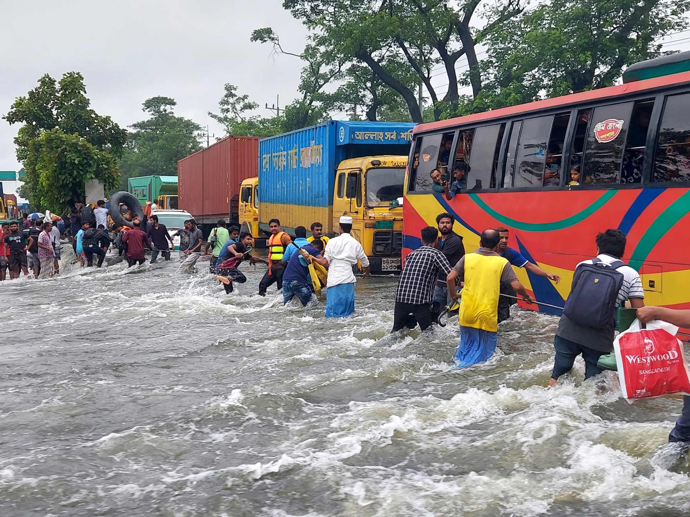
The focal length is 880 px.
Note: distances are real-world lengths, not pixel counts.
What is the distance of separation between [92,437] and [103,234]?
17.7 metres

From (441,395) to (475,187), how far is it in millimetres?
5331

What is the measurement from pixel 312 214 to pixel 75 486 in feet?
48.2

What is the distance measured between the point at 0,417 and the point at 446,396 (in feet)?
12.8

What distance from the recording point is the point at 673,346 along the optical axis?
18.7ft

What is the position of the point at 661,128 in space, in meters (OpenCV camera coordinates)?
(3.27, -1.35, 9.27)

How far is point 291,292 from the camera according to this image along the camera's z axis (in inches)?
524

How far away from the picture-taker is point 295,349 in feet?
34.1

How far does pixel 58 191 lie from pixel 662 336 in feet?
106

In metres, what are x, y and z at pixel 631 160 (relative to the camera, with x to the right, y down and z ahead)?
(3.09, -1.06, 9.65)

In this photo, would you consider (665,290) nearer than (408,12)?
Yes

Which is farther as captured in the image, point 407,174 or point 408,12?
point 408,12

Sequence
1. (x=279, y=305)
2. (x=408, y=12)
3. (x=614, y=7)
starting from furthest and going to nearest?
(x=408, y=12) > (x=614, y=7) > (x=279, y=305)

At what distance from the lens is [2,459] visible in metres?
6.19

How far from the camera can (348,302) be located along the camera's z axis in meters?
12.0

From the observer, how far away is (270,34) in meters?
40.0

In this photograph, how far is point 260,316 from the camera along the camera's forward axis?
13344mm

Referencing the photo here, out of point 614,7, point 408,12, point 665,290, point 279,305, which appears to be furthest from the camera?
point 408,12

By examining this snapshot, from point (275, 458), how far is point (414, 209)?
28.8 ft

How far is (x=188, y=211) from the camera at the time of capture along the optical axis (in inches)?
1407

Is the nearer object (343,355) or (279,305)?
(343,355)

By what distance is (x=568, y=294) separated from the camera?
9.62m

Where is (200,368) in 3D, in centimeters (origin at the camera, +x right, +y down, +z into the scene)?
(-158, 121, 960)
